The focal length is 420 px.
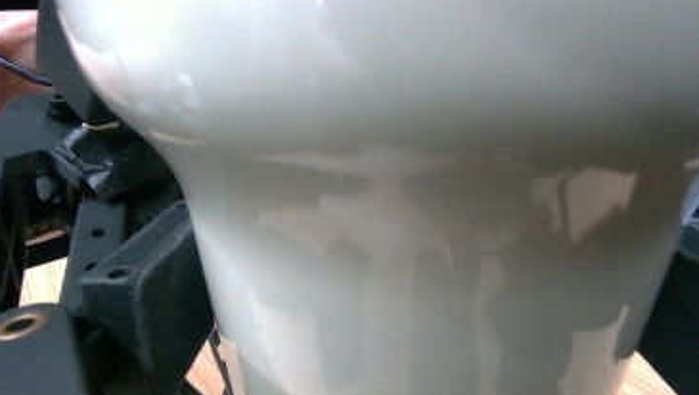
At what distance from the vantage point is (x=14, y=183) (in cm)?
10.4

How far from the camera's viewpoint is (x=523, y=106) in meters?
0.038

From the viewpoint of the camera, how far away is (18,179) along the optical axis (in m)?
0.105

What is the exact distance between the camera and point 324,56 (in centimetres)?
3.9

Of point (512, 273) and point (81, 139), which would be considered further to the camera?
point (81, 139)

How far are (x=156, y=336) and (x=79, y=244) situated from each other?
46mm

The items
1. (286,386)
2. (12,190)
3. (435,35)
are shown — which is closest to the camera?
(435,35)

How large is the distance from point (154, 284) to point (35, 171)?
69 millimetres

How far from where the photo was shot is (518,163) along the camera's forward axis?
0.135ft

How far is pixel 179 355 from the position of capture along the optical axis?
0.228ft

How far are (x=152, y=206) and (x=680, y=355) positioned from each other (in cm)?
12.0

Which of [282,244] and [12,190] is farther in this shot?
[12,190]

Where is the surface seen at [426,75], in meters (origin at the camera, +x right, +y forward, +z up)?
(0.007, 0.038, 0.011)

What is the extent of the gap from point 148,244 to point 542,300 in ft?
0.194

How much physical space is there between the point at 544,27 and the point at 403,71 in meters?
0.013

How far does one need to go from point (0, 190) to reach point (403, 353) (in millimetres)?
102

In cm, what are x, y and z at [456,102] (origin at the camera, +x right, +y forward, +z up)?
(1.0, 3.8, 0.9)

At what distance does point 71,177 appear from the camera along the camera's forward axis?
10.5 centimetres

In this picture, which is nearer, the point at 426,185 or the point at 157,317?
the point at 426,185

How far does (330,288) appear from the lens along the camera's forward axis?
0.052 meters

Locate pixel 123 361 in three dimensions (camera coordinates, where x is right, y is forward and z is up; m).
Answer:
(-0.034, 0.063, -0.024)

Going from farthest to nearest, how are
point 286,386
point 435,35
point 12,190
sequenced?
point 12,190, point 286,386, point 435,35

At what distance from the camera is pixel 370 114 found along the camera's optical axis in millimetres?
40
